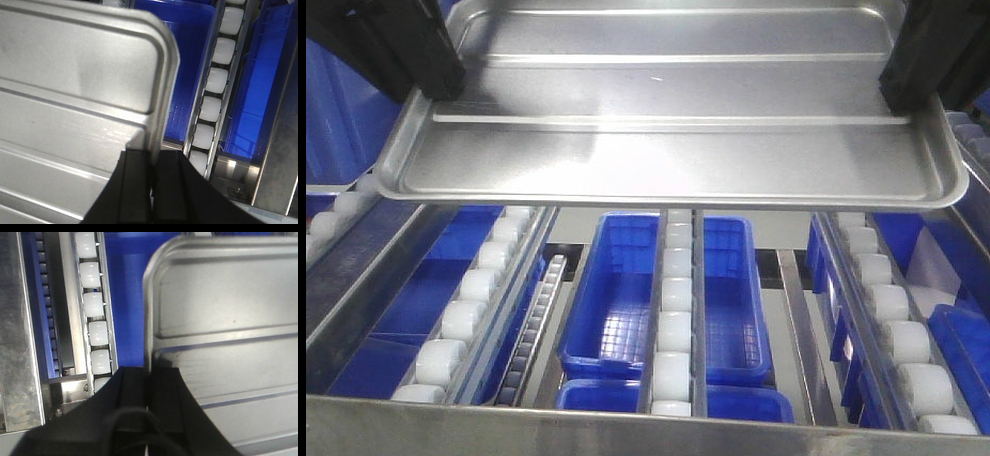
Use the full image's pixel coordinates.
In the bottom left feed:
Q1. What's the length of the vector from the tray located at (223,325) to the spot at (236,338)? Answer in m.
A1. 0.012m.

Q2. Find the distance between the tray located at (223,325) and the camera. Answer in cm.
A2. 12.1cm.

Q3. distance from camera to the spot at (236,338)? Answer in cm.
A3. 12.5cm.

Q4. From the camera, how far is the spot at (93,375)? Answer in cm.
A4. 26.5cm.

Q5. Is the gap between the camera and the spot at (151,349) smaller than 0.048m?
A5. Nope.

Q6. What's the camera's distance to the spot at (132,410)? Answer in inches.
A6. 3.1in.

